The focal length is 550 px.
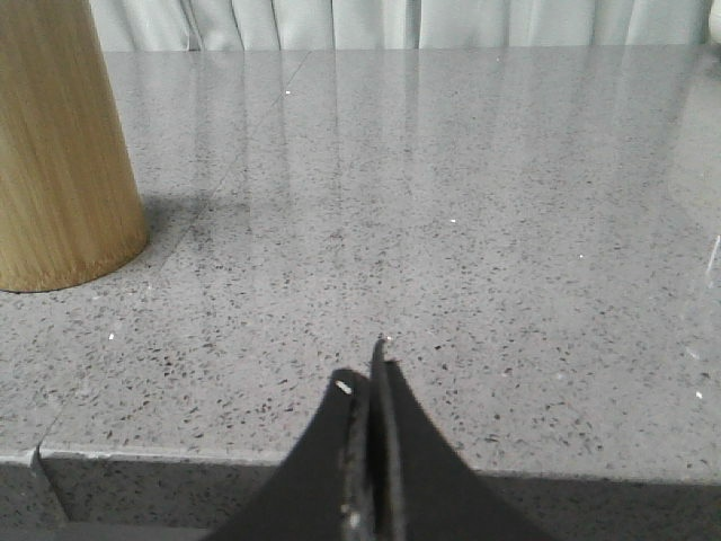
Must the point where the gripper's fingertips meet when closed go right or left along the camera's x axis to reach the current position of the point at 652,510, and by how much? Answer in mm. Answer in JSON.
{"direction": "right", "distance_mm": 88}

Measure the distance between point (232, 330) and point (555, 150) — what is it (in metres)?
0.279

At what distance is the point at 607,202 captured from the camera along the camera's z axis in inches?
12.91

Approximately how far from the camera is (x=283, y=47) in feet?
2.387

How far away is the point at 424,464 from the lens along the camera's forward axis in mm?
77

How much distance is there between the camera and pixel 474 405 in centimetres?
19.5

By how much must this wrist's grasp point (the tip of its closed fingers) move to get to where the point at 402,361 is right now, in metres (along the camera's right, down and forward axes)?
(0.015, 0.008, 0.099)

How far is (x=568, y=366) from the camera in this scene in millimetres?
210

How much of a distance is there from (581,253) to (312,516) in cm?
24.7

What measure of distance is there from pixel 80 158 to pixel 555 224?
24.0cm

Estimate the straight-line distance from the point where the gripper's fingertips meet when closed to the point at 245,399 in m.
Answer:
0.097

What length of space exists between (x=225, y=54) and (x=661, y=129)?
51.7 centimetres

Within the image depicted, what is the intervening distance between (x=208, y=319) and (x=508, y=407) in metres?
0.129

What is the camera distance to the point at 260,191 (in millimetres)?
356

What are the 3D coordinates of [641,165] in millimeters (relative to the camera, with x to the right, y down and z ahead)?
(190, -62, 374)

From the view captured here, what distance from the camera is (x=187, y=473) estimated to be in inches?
7.14

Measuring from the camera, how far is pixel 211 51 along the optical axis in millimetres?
735

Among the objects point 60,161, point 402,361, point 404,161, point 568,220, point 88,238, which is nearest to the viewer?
point 402,361

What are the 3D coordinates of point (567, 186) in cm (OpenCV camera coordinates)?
(13.1, -4.4, 34.8)

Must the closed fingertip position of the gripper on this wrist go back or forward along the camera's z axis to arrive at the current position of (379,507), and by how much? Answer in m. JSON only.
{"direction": "back", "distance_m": 0.025}

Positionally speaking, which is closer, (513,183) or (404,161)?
(513,183)

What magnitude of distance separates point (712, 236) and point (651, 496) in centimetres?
17.5

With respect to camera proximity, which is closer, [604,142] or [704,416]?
[704,416]

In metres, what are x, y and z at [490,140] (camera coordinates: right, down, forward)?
(0.102, -0.089, 0.423)

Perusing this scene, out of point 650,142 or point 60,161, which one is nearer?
point 60,161

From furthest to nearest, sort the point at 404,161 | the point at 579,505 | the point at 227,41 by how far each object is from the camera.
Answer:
the point at 227,41, the point at 404,161, the point at 579,505

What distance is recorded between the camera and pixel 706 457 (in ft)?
0.573
